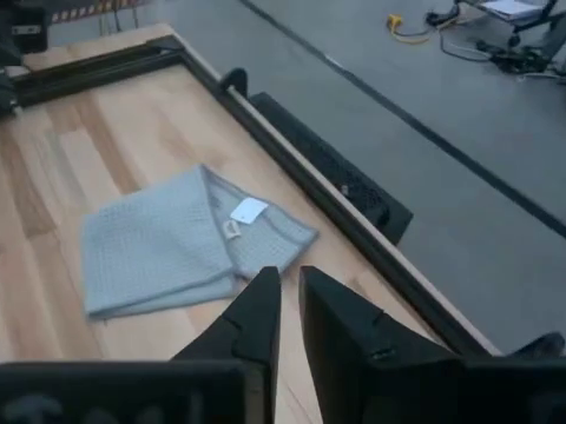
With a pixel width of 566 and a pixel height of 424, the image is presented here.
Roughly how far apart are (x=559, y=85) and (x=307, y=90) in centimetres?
160.7

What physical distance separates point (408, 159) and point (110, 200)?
5.589 feet

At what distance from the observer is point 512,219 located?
1758 mm

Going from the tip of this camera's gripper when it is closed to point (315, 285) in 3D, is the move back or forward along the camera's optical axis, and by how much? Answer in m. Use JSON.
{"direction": "back", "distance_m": 0.017}

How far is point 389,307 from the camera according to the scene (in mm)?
458

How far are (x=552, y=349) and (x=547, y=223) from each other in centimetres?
163.0

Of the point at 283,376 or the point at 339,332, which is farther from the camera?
the point at 283,376

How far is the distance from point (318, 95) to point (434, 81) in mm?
766

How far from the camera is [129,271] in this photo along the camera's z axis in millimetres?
444

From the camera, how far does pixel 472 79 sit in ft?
8.251

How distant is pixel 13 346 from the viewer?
0.377 meters

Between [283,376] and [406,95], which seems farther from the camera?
[406,95]

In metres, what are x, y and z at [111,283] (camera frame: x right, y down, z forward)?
(-0.201, 0.084, 0.431)

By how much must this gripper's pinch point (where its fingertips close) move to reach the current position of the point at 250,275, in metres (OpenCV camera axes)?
(-0.040, 0.055, 0.340)

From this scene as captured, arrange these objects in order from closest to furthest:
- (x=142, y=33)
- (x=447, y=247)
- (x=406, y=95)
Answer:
(x=142, y=33), (x=447, y=247), (x=406, y=95)

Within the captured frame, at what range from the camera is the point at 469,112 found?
7.453 feet

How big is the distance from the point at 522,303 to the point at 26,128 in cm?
165.4

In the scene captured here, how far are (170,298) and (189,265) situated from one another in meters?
0.046

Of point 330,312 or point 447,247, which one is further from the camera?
point 447,247

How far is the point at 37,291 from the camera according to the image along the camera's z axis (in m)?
0.419

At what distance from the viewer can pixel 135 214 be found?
1.554 feet

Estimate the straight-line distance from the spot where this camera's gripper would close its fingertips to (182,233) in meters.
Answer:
0.379

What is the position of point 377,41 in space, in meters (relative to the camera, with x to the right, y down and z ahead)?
(0.660, -1.197, 2.748)

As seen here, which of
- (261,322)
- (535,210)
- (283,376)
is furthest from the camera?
(535,210)

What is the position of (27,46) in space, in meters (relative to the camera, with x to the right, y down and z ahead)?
(-0.350, -0.228, 0.494)

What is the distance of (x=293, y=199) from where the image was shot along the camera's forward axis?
0.551 metres

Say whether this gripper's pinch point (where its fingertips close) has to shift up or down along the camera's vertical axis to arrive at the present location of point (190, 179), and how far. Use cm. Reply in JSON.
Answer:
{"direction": "up", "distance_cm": 6.4}
